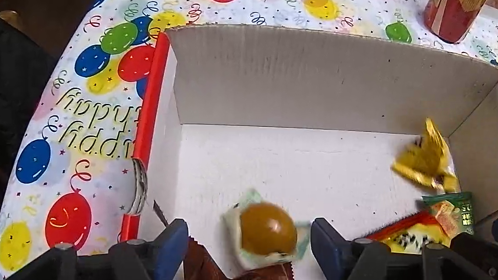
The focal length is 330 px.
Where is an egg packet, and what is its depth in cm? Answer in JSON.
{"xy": [257, 249], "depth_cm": 21.4}
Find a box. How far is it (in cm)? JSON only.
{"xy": [305, 117], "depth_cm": 27.9}
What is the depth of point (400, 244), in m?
0.20
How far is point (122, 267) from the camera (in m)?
0.08
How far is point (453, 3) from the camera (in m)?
0.34
